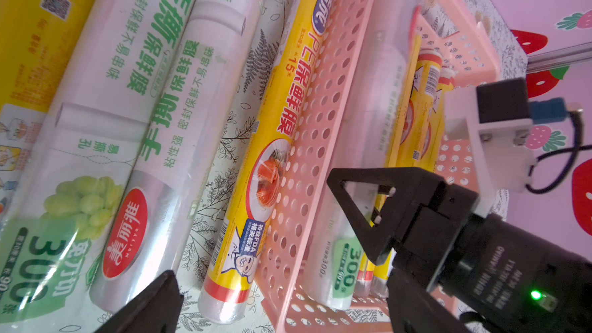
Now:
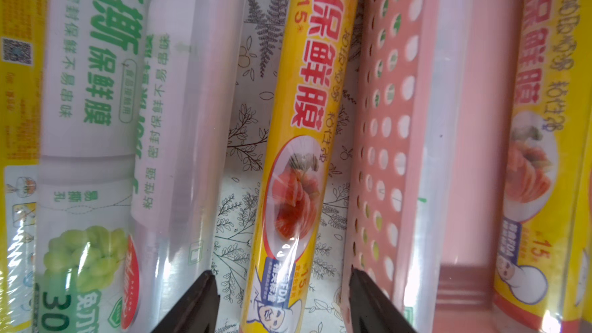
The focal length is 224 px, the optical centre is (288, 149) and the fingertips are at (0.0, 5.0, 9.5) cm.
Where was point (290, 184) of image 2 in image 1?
[271, 168]
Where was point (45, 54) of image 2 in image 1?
[98, 20]
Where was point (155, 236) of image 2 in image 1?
[171, 191]
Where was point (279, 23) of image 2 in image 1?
[261, 60]
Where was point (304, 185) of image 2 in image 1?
[278, 170]
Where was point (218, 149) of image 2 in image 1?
[219, 135]
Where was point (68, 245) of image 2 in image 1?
[79, 190]
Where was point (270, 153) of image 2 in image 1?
[256, 145]
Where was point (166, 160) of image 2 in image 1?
[192, 132]
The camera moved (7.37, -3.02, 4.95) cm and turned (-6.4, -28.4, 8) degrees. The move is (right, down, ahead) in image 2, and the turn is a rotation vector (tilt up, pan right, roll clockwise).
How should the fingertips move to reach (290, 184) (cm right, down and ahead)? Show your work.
Match in image 1: (271, 168)
Lens distortion: small
With the camera's turn undone = (271, 168) rotated by (6.4, 28.4, -8) degrees = (389, 137)
Shift in x = 389 − 290 = 99 px
Pixels from centre = 389 − 288 = 101 px
Depth = (focal length × move right − pixels from centre × move ahead) ÷ shift = (224 × 7.37 − 101 × 4.95) ÷ 99 = (1650.88 − 499.95) ÷ 99 = 1150.93 ÷ 99 = 11.6 cm
Right of the camera = (x − centre x) × depth ÷ focal length = (290 − 288) × 11.6 ÷ 224 = 0.1 cm
Down from the camera = (y − centre y) × depth ÷ focal length = (184 − 149) × 11.6 ÷ 224 = 1.8 cm
From the fingertips = (right, down, depth) − fingertips = (0.1, 1.8, 11.6) − (0.0, 5.0, 9.5) = (0.1, -3.2, 2.1) cm
Is that point where the fingertips would close? no
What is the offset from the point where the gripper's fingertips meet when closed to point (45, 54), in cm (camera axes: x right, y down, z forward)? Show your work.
Match in image 1: (98, 20)
Lens distortion: small
With the camera's turn undone = (98, 20) rotated by (6.4, 28.4, -8) degrees = (222, 37)
Shift in x = 222 − 45 = 177 px
Pixels from centre = 222 − 288 = -66 px
Depth = (focal length × move right − pixels from centre × move ahead) ÷ shift = (224 × 7.37 − (-66) × 4.95) ÷ 177 = (1650.88 − (-326.7)) ÷ 177 = 1977.58 ÷ 177 = 11.2 cm
Right of the camera ≈ -12.2 cm
Down from the camera ≈ -4.5 cm
From the fingertips = (right, down, depth) − fingertips = (-12.2, -4.5, 11.2) − (0.0, 5.0, 9.5) = (-12.2, -9.5, 1.7) cm
Is that point where the fingertips would close? no
